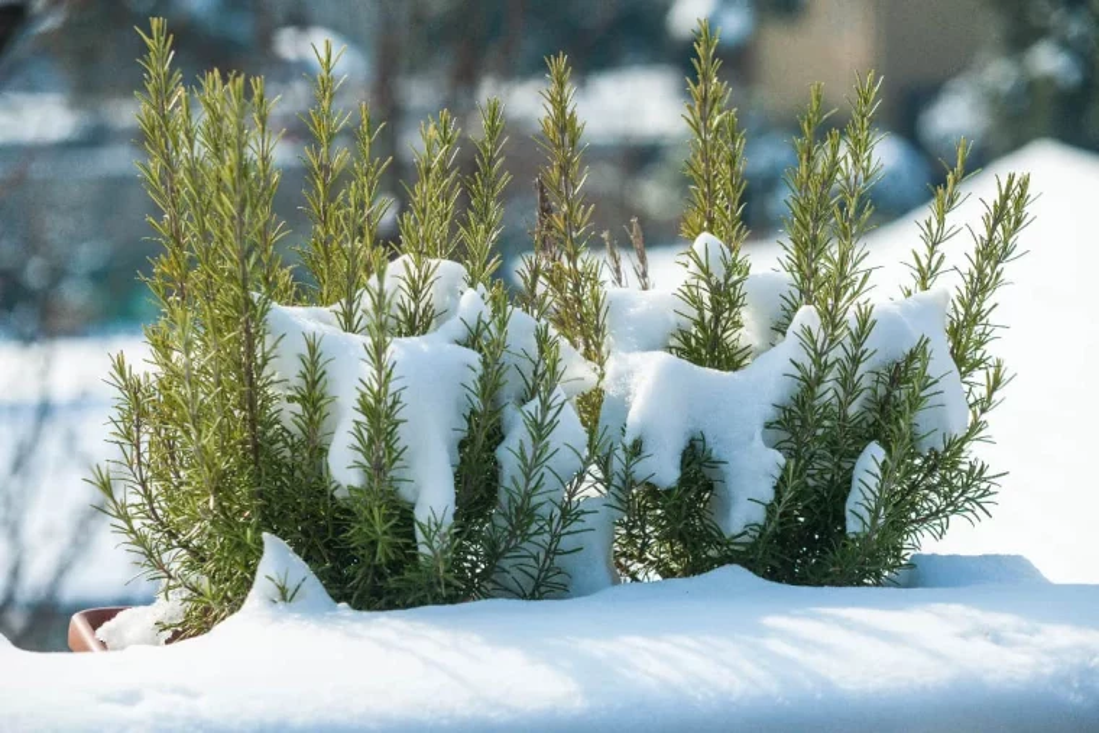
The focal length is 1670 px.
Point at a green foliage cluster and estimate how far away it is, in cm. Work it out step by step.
Position in the image: (514, 526)
Edge pixels: (116, 360), (1005, 375)
Size in the image = √((1005 - 116)² + (375 - 360)²) = 889 px
Physical size ≈ 58.0 cm
Depth = focal length · physical size / size in the image = 1670 · 58.0 / 889 = 109.0 cm
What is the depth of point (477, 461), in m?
1.063
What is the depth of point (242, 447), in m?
1.048
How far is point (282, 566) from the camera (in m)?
1.004
